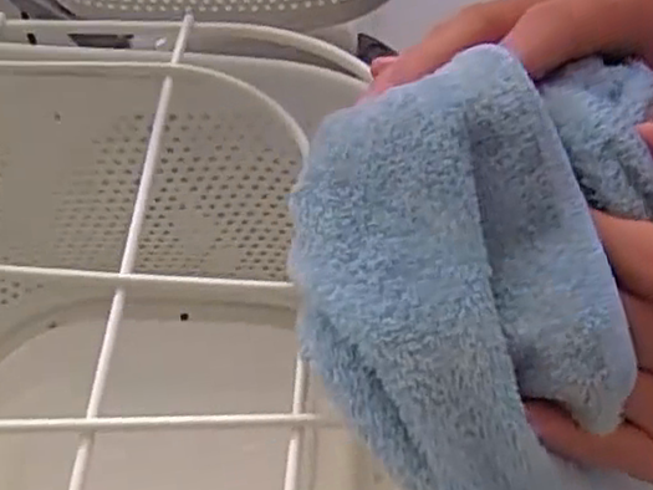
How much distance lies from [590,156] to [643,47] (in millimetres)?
62

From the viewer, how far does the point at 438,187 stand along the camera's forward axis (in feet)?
0.720

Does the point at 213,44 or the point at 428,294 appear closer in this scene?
the point at 428,294

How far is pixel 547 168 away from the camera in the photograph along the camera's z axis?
9.03 inches

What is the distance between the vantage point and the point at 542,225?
22.9 centimetres

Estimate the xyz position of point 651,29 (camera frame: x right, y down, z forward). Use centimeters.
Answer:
(10.3, -6.9, 27.3)

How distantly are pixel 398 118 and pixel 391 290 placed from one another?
46 millimetres

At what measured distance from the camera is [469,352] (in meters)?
0.212

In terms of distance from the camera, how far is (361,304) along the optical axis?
0.216 m

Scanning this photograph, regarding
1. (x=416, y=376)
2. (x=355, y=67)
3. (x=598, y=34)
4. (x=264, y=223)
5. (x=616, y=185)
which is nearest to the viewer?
(x=416, y=376)

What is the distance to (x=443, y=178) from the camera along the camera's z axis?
0.722ft

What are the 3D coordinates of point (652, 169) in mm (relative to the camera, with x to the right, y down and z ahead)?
(92, -21, 241)

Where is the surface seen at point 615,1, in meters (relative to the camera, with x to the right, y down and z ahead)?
(0.091, -0.076, 0.271)

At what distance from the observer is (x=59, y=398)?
1.533 feet

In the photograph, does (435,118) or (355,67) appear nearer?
(435,118)

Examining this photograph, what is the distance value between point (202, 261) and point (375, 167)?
237mm

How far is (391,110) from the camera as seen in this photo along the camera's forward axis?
0.754 ft

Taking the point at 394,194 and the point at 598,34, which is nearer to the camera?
the point at 394,194

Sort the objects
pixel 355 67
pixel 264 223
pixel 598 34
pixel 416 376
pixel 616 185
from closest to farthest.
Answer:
pixel 416 376 < pixel 616 185 < pixel 598 34 < pixel 355 67 < pixel 264 223

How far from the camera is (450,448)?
21.2 cm

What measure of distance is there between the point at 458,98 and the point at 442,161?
18mm

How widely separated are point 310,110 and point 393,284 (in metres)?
0.162

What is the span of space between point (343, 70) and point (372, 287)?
0.152m
